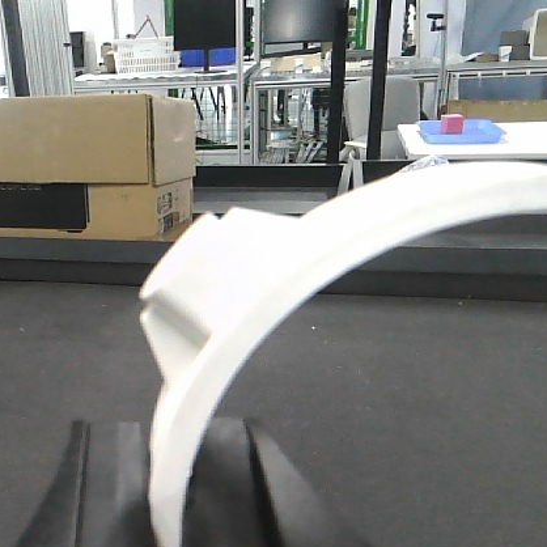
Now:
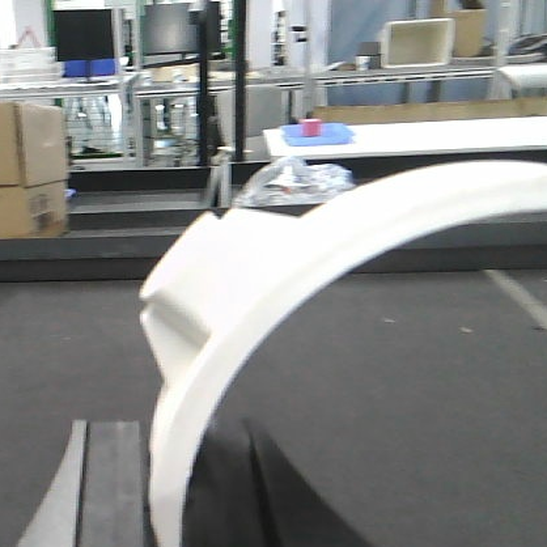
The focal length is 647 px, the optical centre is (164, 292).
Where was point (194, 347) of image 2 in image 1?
moved
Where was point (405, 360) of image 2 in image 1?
out of view
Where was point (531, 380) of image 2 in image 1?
out of view
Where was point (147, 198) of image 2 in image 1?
[269, 196]
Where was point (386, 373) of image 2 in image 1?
out of view
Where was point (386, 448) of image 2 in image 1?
out of view
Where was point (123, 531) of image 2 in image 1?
moved
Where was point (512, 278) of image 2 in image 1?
out of view
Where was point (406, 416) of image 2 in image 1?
out of view
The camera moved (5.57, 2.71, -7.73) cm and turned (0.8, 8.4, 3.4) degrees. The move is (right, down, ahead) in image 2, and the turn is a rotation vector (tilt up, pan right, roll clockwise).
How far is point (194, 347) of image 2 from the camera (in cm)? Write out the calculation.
In image 1: it moved, so can't triangulate
Estimated depth ~ 9.3 cm
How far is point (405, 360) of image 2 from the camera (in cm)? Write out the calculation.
In image 1: out of view, so can't triangulate
Estimated depth ~ 76.6 cm
